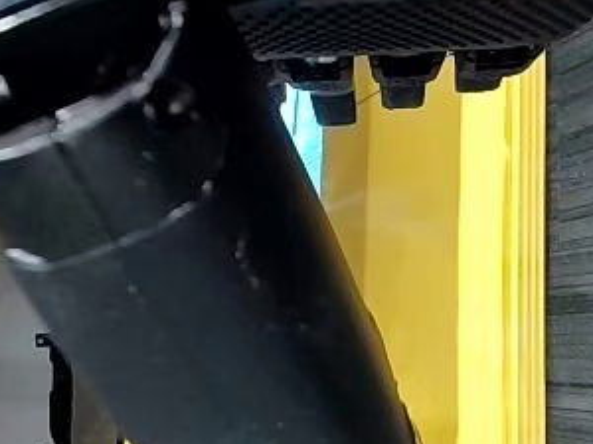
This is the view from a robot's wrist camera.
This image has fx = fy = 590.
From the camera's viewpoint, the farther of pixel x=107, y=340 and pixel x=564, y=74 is pixel x=564, y=74.
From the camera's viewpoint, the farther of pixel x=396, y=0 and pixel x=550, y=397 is pixel x=550, y=397.
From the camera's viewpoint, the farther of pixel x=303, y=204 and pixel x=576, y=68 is pixel x=576, y=68.
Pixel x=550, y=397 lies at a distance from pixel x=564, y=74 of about 43.1 cm.
